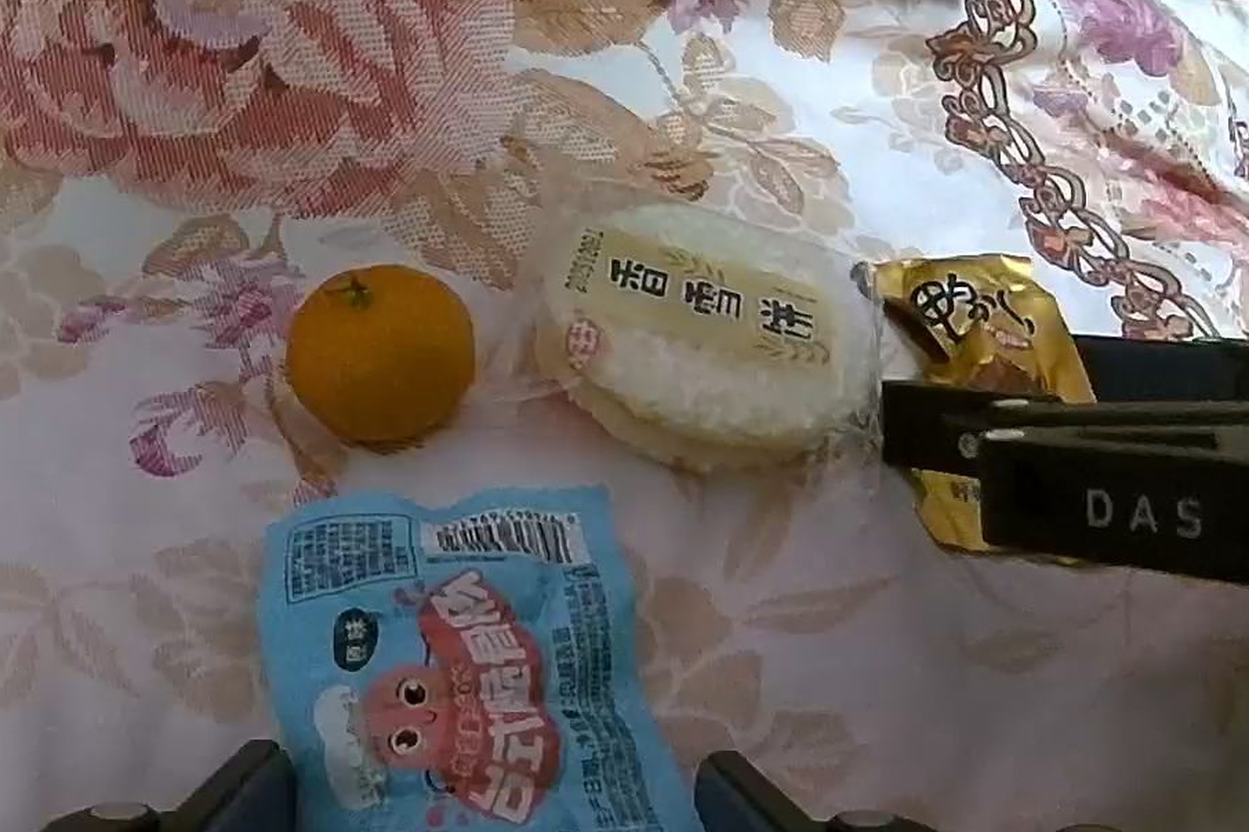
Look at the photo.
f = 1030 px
### If the gripper is at the image centre, which way, left or right, must it move in the image to reach the small round orange tangerine located at 380,352?
Left.

### If only the left half of the picture were kept, would the small round orange tangerine located at 380,352 be cropped out?
No.

